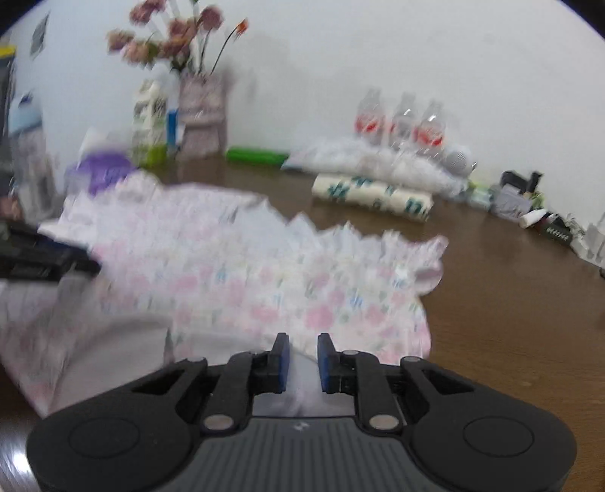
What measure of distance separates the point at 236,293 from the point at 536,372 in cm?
26.4

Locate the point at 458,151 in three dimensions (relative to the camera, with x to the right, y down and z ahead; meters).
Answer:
(0.345, -0.272, 0.520)

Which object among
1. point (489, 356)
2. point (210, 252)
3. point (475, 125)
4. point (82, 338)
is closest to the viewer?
point (82, 338)

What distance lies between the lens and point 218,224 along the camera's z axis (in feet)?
1.021

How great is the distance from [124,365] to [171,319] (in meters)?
0.052

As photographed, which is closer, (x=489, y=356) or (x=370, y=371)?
(x=370, y=371)

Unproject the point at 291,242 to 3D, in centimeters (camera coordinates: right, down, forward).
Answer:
(-1.3, -3.1, 29.1)

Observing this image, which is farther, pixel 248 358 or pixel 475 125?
pixel 475 125

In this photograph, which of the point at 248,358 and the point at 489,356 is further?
the point at 489,356

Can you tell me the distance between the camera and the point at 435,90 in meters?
0.512

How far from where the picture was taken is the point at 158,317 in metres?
0.186

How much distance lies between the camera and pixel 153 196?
1.237 ft

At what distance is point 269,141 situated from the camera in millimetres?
723

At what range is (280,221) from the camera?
331mm

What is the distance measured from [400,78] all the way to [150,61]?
64.2 cm

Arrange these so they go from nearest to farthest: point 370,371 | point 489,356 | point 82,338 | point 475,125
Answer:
1. point 370,371
2. point 82,338
3. point 489,356
4. point 475,125

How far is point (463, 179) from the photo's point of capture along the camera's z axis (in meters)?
0.560

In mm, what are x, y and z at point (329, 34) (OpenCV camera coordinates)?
(63, -598, 517)

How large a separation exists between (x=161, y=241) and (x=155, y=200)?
13.6cm

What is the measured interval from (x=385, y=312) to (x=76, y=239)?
359 millimetres

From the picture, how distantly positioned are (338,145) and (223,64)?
1.816 feet

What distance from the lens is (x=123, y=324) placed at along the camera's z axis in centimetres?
17.4

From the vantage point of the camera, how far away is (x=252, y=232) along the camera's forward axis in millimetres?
303
